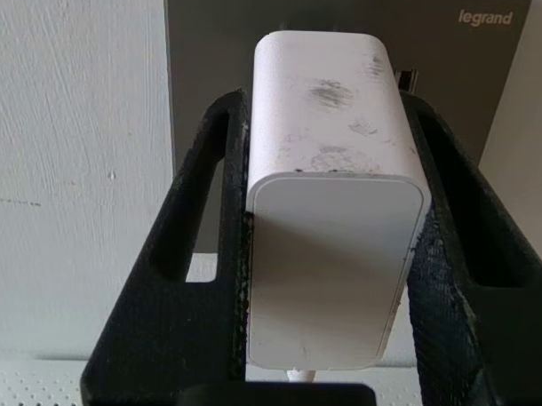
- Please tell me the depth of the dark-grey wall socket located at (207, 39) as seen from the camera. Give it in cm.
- Approximately 13.4 centimeters.
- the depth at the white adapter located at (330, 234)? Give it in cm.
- Approximately 9.8 centimeters.
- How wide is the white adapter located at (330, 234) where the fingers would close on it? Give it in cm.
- Approximately 3.0 centimeters.
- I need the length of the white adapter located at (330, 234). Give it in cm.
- Approximately 7.0 centimeters.
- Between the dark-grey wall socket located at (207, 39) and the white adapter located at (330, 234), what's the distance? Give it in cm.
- Approximately 5.9 centimeters.
